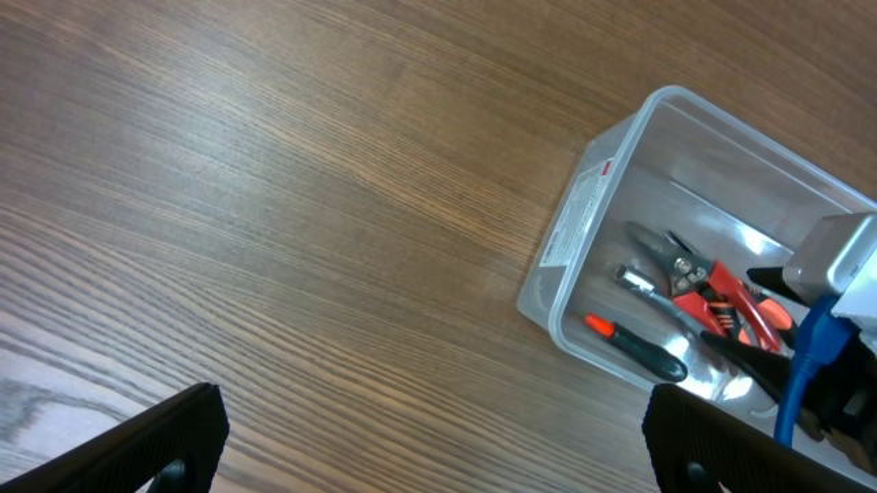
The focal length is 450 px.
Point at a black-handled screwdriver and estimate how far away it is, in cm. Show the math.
Pixel: (650, 355)
Edge pixels: (591, 313), (684, 379)
Size in pixels = sqrt((684 - 591)^2 + (379 - 313)^2) = 114 px
Physical size ≈ 9.6 cm
Depth = focal length * physical size / size in pixels = 450 * 9.6 / 114 = 37.9 cm
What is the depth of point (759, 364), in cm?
25.5
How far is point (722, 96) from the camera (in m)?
0.398
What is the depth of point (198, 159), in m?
0.326
